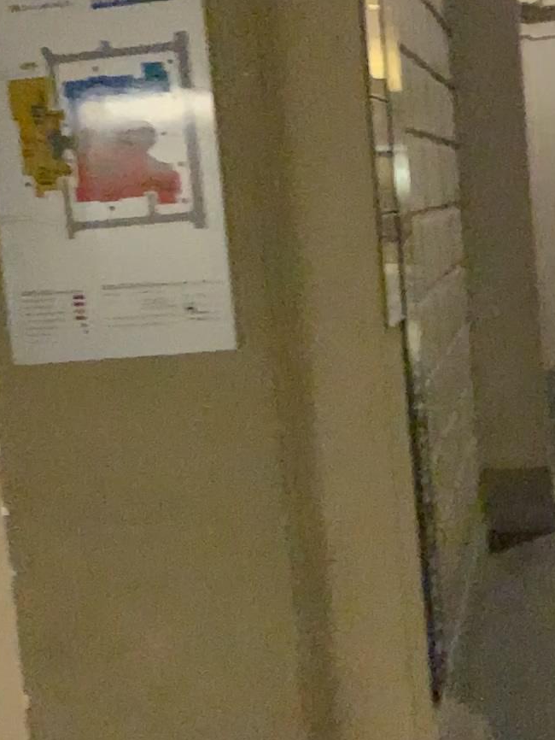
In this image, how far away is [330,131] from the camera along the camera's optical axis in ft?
8.19

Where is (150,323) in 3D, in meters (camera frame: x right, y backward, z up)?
(-0.23, -2.44, 0.08)

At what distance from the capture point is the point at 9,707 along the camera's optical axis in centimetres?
282

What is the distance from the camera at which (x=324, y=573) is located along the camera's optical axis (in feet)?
8.32

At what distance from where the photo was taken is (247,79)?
7.97 feet

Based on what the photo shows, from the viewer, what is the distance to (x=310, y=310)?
2519 millimetres

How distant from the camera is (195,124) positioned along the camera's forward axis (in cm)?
236

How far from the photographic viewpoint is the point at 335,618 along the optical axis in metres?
2.55

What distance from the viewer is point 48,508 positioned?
2562 millimetres

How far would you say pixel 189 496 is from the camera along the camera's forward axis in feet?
8.16
